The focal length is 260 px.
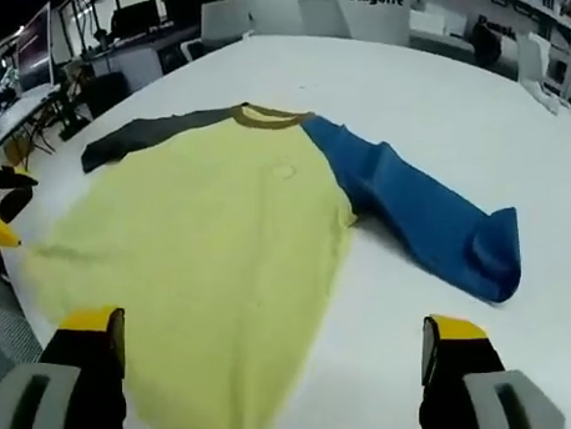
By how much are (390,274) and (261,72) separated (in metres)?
0.557

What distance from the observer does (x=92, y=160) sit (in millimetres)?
364

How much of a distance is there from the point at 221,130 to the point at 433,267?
1.121 feet

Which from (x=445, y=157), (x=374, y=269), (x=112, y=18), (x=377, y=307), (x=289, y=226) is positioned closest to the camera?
(x=377, y=307)

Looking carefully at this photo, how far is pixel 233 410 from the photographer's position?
0.143 metres

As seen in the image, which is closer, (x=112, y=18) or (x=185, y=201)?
(x=185, y=201)

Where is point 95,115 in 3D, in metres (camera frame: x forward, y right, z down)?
(2.014, -1.917, -0.983)

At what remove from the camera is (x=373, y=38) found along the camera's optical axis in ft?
6.588

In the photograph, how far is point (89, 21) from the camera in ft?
10.122

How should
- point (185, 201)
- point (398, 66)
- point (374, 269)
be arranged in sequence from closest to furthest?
1. point (374, 269)
2. point (185, 201)
3. point (398, 66)

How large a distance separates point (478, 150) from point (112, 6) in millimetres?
5554

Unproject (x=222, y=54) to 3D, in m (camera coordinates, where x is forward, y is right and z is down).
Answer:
(0.776, -0.213, -0.558)

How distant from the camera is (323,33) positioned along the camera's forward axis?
159.8 centimetres

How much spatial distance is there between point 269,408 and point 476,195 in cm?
31.3

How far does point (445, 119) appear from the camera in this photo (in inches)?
15.30

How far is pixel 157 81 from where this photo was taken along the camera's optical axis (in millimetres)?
640

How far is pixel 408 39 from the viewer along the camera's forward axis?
1483mm

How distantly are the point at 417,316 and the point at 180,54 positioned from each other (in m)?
2.393

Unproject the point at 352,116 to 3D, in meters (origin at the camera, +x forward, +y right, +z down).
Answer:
(0.395, 0.110, -0.156)

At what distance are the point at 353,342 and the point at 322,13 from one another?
2.117m

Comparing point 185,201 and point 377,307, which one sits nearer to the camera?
point 377,307

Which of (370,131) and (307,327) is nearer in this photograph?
(307,327)

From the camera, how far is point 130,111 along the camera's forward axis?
505 millimetres
